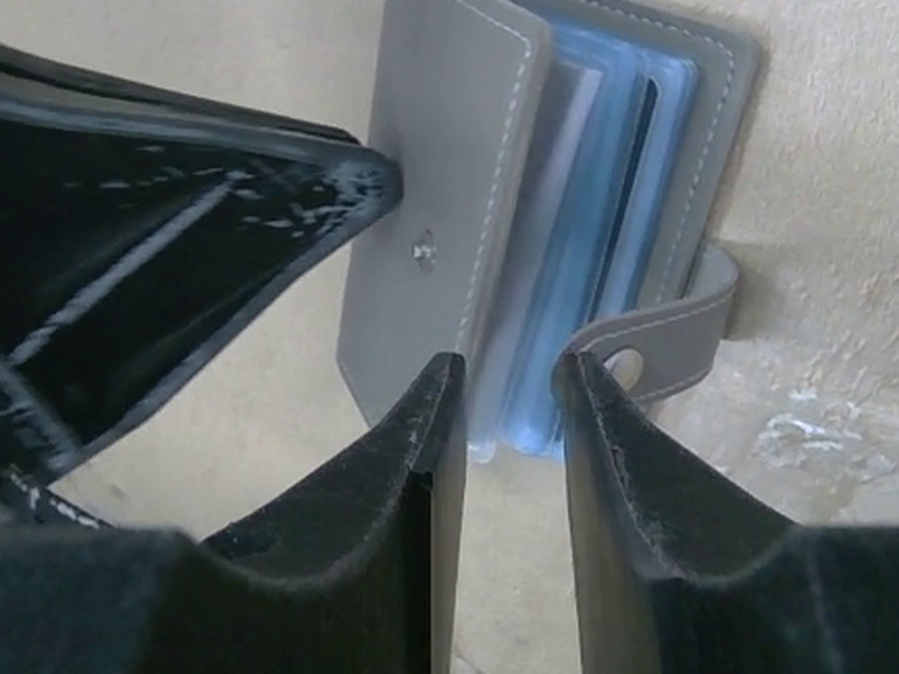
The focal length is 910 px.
Question: how far is the card holder at [471, 7] away from the gripper tips
Roughly is fine. Say it as you would aloud.
Answer: Six centimetres.

Question: How much reach is still needed along the approach axis to get level with the wallet at [540, 256]? Roughly is fine. Say it as you would aloud.
Answer: Three centimetres.

Question: Is the closest approach of the TCP's axis to the wallet at [540, 256] within 2.1 centimetres?
Answer: Yes.

